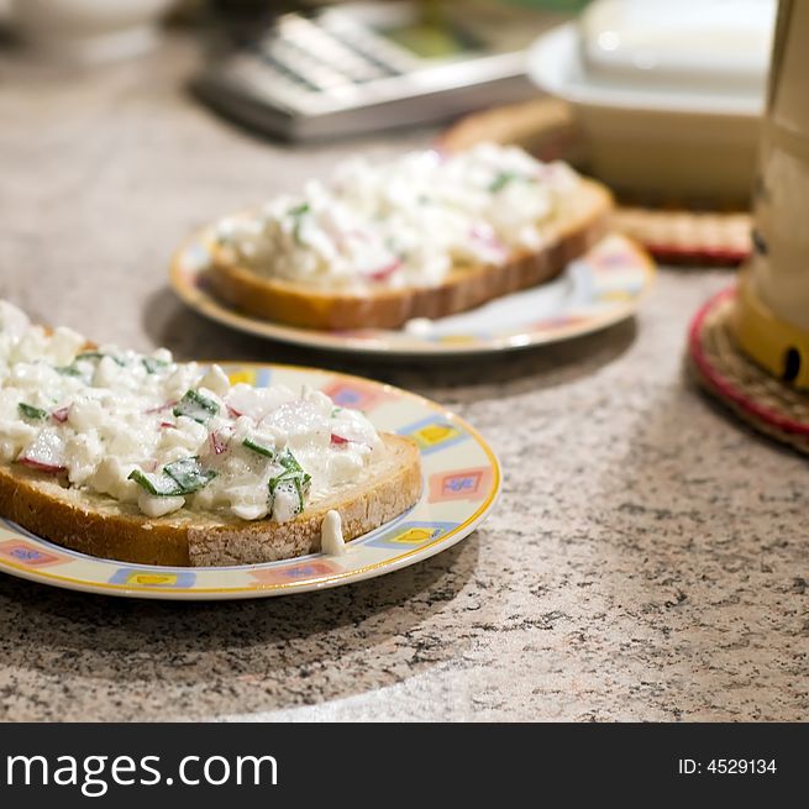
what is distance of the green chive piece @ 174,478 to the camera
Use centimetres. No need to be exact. Around 65 centimetres
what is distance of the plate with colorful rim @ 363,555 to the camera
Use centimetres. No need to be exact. Around 65 centimetres
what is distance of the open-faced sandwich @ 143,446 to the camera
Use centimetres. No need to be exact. Around 66 centimetres
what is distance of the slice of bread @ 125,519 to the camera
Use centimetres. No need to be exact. Around 65 centimetres
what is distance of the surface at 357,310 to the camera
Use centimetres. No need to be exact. Around 84 centimetres
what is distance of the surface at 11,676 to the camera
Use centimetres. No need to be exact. Around 64 centimetres
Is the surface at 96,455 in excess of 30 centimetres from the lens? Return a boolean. True
